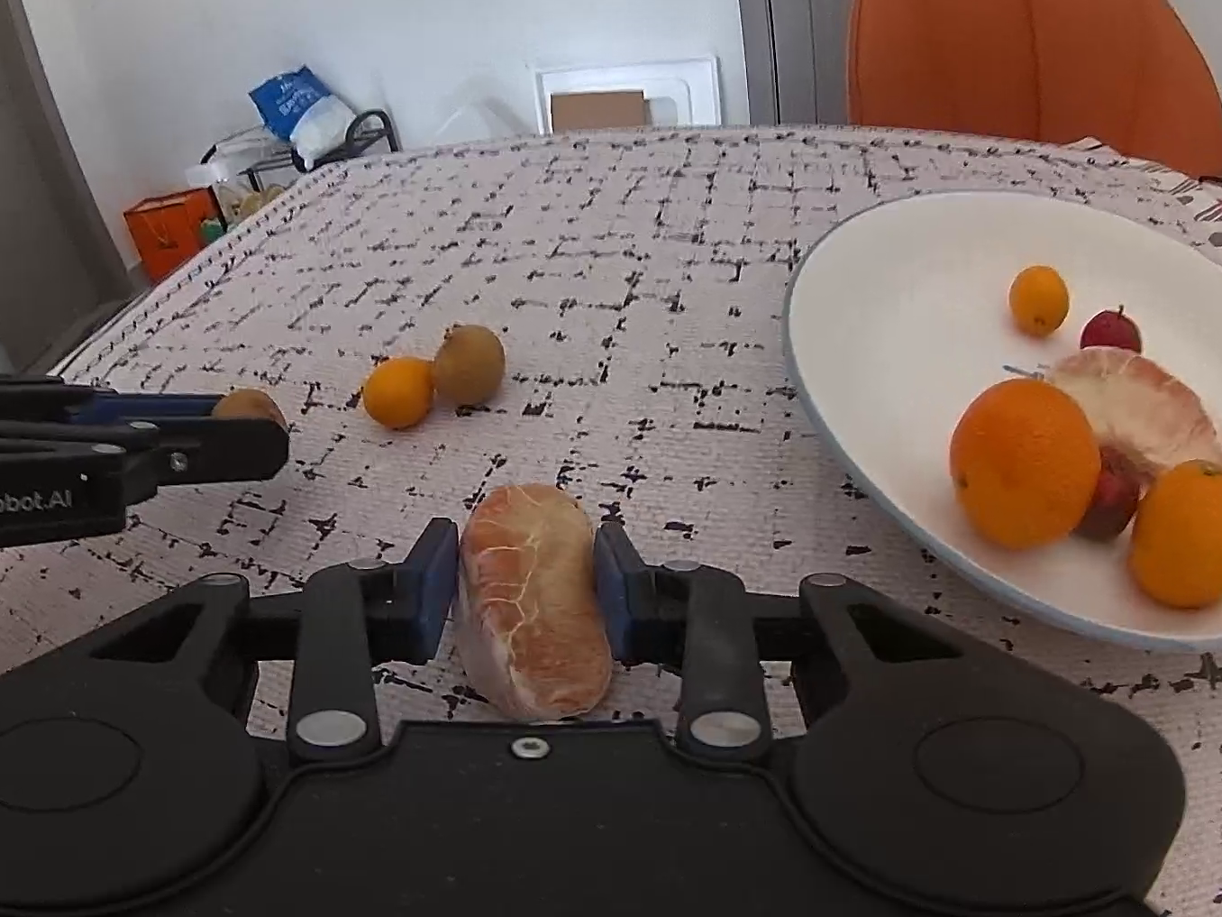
Tell me which of the kiwi at pixel <468, 366> and the small orange at pixel <1024, 444> sits nearer to the lens. -> the small orange
the depth at the red fruit at pixel <1108, 329>? -> 16.3 cm
Can the hand, opened 4 cm, get around the kiwi at pixel <468, 366>? -> yes
please estimate depth for the white plate -> 20.6 cm
